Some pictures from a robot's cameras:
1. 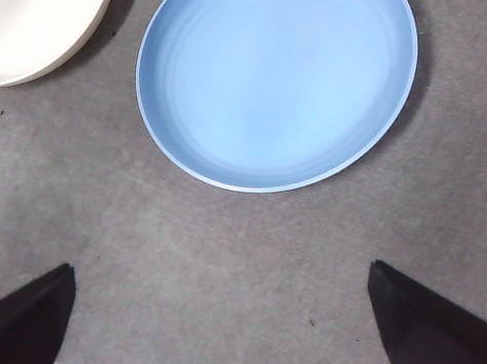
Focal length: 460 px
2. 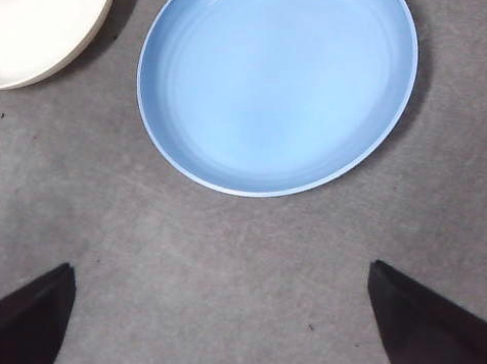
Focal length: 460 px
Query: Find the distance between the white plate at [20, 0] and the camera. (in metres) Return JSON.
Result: {"value_m": 0.422}
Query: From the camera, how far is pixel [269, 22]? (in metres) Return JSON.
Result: {"value_m": 0.359}
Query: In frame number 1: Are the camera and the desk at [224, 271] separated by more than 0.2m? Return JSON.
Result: {"value": true}
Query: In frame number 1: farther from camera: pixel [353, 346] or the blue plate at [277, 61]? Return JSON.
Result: {"value": "blue plate at [277, 61]"}
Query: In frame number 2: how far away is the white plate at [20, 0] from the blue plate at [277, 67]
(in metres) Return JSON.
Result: {"value_m": 0.261}
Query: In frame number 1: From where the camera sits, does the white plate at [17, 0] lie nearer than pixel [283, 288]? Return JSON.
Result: {"value": false}
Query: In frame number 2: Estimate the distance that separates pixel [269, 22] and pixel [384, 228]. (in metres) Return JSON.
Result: {"value_m": 0.179}
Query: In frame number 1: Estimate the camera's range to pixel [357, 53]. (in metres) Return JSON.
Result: {"value_m": 0.334}
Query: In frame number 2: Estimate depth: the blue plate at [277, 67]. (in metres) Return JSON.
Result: {"value_m": 0.350}
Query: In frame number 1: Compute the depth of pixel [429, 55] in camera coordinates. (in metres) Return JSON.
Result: {"value_m": 0.329}
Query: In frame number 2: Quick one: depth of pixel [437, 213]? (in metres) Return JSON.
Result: {"value_m": 0.302}
